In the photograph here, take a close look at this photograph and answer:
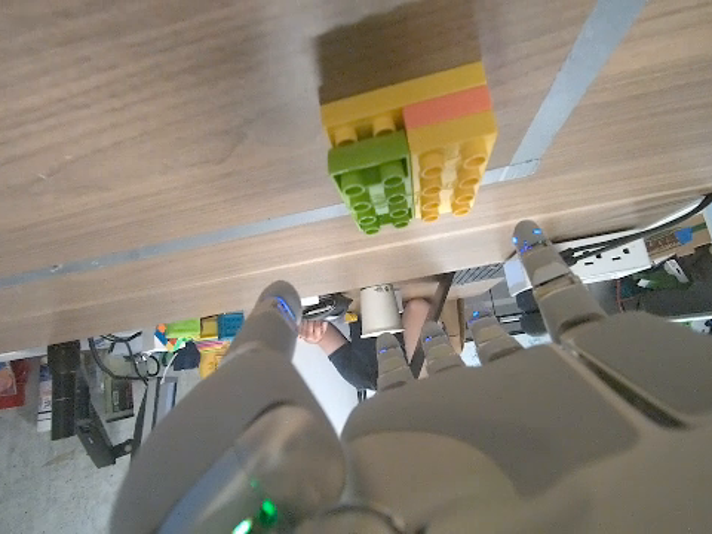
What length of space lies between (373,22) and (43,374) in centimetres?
138.5

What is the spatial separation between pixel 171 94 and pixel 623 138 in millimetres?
232

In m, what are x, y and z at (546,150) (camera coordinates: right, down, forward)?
(0.111, -0.062, 0.192)

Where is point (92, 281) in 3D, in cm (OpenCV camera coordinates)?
(-22.9, 1.2, 29.0)

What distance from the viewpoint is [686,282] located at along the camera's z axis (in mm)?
1420

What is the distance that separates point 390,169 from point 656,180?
10.32 inches

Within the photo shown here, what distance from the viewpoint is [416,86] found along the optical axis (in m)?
0.12

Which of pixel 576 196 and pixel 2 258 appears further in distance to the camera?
pixel 576 196

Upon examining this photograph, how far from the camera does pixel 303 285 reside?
42.2 centimetres

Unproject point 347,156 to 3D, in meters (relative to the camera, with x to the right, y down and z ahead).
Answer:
(-0.003, -0.038, 0.126)

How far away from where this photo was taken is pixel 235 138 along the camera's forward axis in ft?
0.48

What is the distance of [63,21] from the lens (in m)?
0.09

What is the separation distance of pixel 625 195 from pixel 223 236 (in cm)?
32.9

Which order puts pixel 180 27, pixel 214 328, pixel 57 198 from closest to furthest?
pixel 180 27, pixel 57 198, pixel 214 328

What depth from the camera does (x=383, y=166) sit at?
0.13 metres

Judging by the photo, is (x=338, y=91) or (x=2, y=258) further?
(x=2, y=258)

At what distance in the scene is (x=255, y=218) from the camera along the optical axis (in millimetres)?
223

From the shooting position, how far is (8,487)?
0.92 m

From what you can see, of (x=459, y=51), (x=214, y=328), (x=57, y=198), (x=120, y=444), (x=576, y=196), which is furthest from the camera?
(x=120, y=444)

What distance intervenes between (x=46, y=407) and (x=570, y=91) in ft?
4.67

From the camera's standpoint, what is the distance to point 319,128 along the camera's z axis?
0.486 ft

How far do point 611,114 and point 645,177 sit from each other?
12.2 cm

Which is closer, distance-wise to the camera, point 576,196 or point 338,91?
point 338,91
